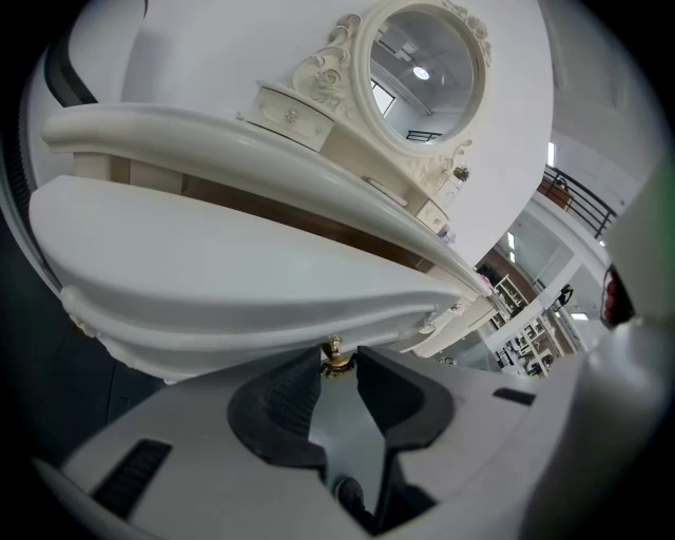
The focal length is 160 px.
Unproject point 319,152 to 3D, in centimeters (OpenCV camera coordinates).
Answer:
(-4.3, -29.0, 33.8)

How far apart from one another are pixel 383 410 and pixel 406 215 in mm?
150

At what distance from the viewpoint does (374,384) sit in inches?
2.96

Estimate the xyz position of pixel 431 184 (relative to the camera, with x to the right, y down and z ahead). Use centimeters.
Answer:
(38.1, -34.5, 53.6)

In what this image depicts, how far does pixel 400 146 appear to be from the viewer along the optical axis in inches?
16.58

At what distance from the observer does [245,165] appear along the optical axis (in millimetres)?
62

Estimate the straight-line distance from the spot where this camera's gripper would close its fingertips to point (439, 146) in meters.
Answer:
0.718

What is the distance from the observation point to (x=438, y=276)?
276 mm

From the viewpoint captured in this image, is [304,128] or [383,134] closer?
[304,128]

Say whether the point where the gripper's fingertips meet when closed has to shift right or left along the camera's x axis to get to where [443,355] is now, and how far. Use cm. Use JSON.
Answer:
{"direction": "right", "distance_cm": 103.4}

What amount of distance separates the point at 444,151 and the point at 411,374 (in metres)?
0.744

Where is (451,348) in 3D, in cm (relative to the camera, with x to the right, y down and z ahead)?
(128.0, 87.6, 143.5)

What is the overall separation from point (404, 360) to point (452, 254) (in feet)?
0.703

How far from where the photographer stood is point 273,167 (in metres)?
0.068

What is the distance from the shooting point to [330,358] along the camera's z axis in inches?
3.72

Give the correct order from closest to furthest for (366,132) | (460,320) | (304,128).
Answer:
(304,128)
(366,132)
(460,320)

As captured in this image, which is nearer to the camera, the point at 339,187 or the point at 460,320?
the point at 339,187

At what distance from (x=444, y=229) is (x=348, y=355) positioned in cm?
69.8

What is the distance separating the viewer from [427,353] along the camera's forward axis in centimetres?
111.2

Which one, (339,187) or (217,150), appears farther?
(339,187)

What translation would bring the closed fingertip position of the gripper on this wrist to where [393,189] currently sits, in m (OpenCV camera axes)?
(0.192, -0.337, 0.394)

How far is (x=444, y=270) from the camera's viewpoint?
259 millimetres

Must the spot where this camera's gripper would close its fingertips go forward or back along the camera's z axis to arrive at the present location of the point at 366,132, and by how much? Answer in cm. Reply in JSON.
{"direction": "forward", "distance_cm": 27.0}

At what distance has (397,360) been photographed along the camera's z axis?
7.4 centimetres

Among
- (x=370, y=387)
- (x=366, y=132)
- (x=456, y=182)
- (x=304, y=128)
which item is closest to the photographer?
(x=370, y=387)

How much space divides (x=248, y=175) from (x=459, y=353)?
233.2 centimetres

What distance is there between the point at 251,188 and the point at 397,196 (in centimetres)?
55.4
